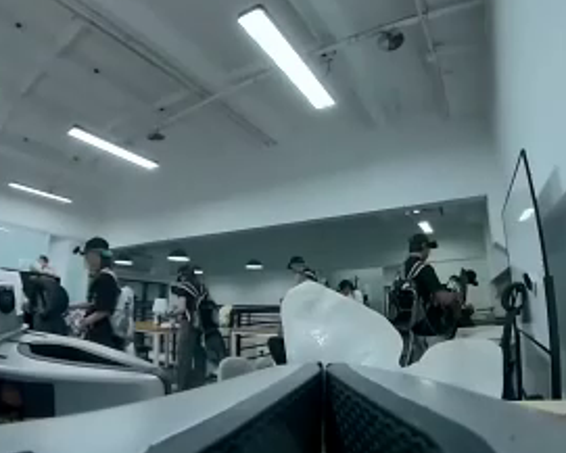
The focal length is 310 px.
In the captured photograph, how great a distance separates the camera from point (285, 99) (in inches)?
141.42

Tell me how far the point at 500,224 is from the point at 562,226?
1411 millimetres

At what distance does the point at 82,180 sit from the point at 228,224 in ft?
11.877

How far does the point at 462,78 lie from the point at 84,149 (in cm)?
588.0

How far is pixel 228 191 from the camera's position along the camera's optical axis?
4.811 metres

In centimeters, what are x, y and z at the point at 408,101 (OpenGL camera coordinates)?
(141.1, 143.9, -324.0)

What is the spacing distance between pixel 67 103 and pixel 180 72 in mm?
2060

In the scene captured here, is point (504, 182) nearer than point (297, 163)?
Yes

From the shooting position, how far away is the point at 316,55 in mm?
2481

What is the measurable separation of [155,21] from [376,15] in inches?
77.60

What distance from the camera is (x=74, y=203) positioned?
19.464 feet

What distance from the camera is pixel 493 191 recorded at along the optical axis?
2856 mm

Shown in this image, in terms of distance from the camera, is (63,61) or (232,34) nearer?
(232,34)

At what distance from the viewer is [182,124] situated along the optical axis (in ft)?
13.994

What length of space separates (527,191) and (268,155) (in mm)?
3697

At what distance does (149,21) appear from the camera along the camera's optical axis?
2.471 metres

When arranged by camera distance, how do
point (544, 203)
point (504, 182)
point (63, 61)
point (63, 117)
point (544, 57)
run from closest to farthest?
point (544, 57)
point (544, 203)
point (504, 182)
point (63, 61)
point (63, 117)

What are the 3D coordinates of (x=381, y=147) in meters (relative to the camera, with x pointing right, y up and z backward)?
(1.191, 0.975, -3.648)

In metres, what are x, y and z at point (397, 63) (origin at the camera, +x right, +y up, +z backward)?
(1.083, 1.586, -2.681)

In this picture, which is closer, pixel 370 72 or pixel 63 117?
pixel 370 72

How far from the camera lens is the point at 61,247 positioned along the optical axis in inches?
228.03

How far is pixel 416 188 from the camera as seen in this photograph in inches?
131.42

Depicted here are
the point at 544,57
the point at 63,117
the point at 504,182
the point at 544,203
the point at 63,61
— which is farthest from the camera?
the point at 63,117
